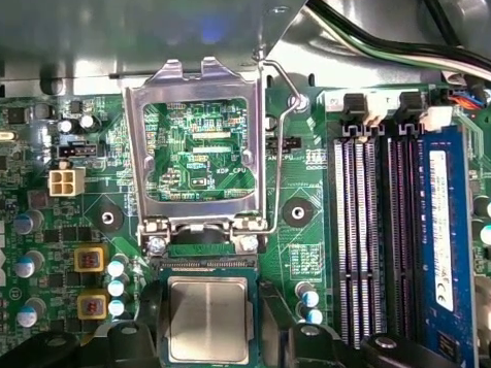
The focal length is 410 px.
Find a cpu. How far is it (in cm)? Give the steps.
Location: (207, 319)
Edges: (209, 363), (211, 277)
Size in the image = √((211 − 209)² + (363 − 277)²) = 86 px
Real size ≈ 3.3 cm
Distance from the camera = focal length × real size ÷ size in the image = 410 × 3.3 ÷ 86 = 15.7 cm
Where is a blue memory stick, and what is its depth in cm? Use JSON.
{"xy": [439, 239], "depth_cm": 13.9}
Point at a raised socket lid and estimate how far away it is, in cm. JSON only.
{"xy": [192, 89], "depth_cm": 14.0}
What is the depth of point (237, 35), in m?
0.115
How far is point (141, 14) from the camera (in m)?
0.095
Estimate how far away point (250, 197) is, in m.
0.155
